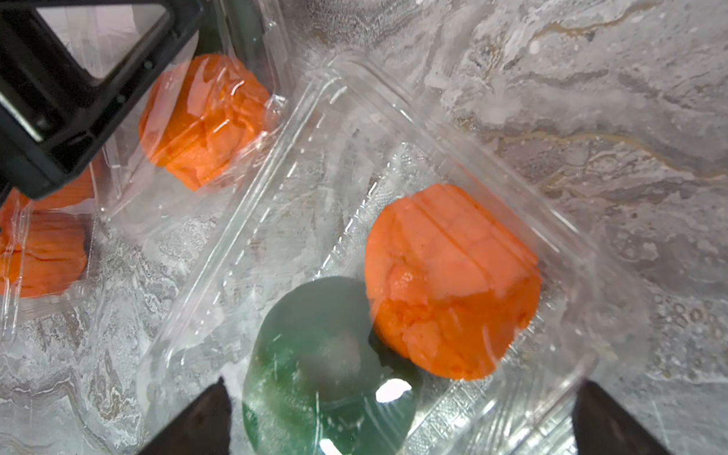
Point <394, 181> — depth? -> About 8 in.
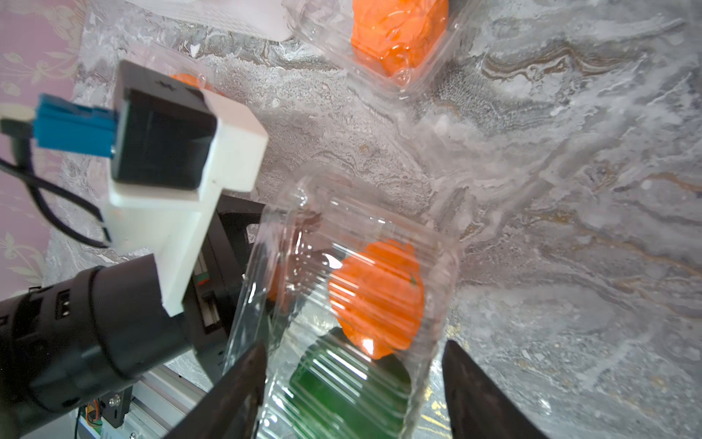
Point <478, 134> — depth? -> About 7 in.
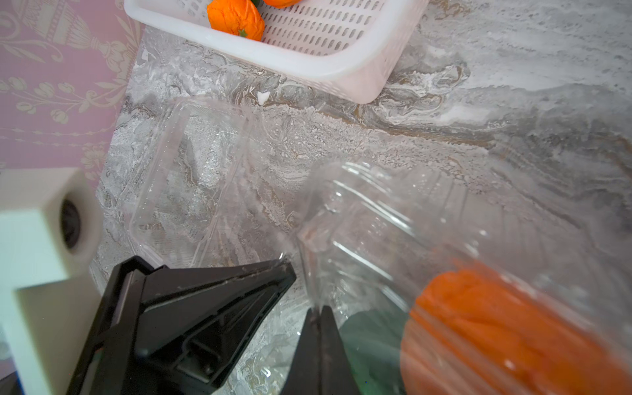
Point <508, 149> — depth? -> About 7 in.
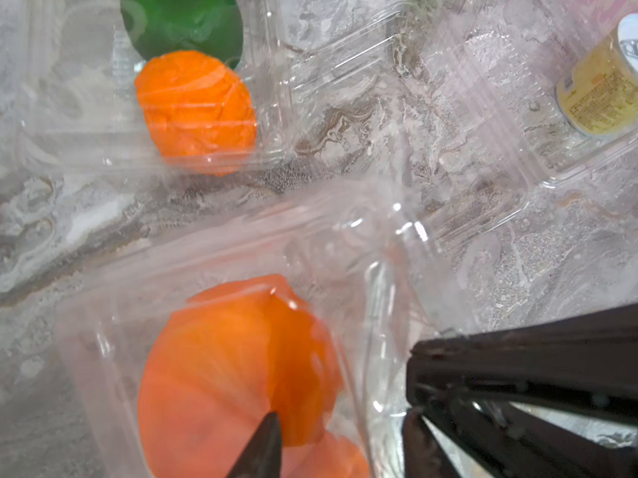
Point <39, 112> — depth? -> About 9 in.
